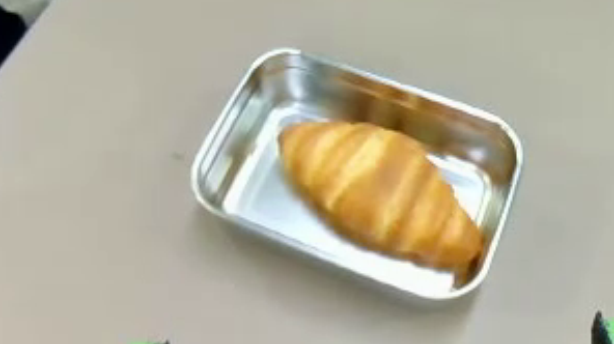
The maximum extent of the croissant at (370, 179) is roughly thirteen centimetres.
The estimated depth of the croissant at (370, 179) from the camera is forty-six centimetres.
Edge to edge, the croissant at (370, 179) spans seven centimetres.
